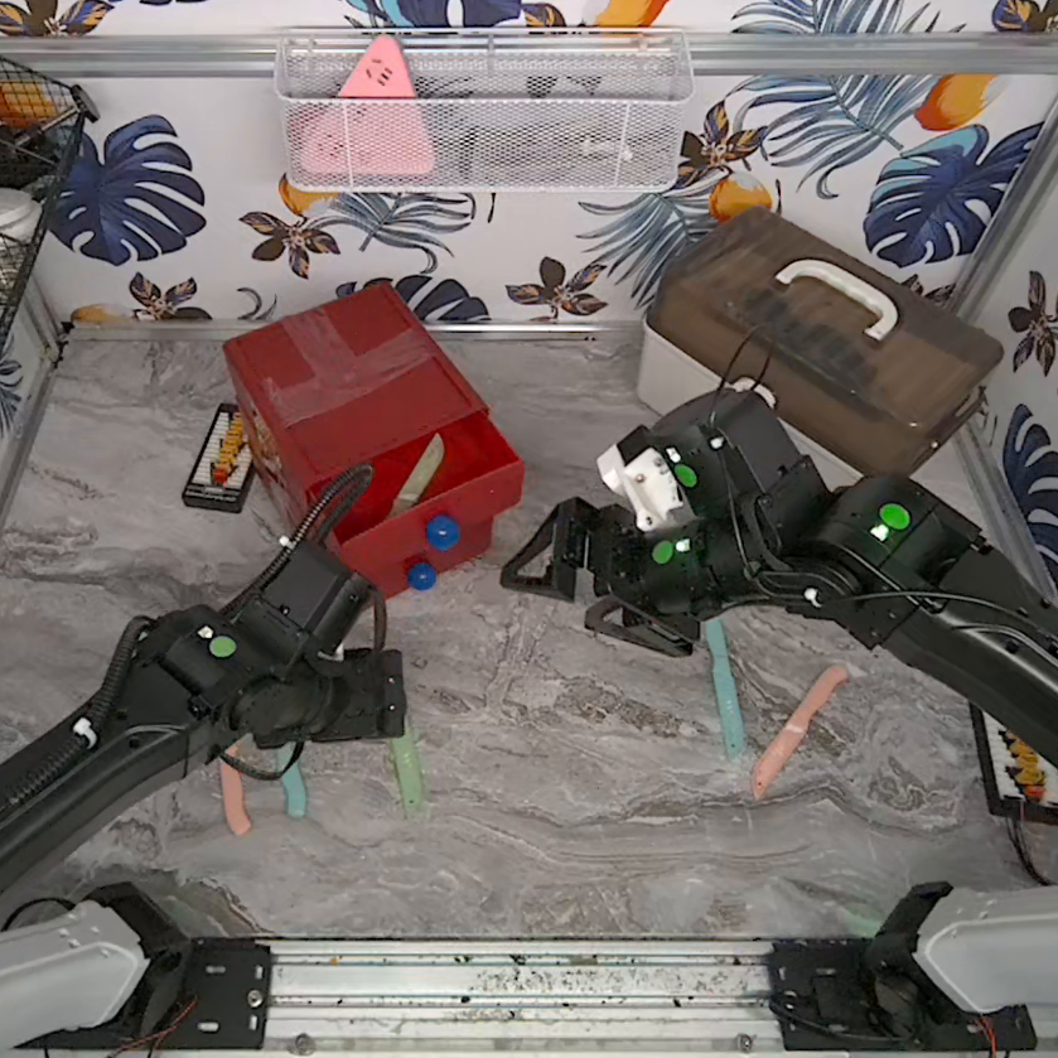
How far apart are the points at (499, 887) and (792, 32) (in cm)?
86.7
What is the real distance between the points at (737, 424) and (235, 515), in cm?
67.7
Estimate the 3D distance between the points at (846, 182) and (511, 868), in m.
0.837
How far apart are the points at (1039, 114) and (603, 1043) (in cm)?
101.8
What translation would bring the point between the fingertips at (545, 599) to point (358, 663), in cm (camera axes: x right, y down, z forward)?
-14.1, 5.4, 2.5
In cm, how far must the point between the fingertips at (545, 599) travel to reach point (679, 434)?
20.8
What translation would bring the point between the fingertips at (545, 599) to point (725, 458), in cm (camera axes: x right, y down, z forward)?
8.5, -10.9, -16.7
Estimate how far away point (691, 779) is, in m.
0.875
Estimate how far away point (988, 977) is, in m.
0.599
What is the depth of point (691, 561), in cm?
58.4
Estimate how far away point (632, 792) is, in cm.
87.0
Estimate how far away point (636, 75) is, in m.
0.950
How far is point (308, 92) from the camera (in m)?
0.961
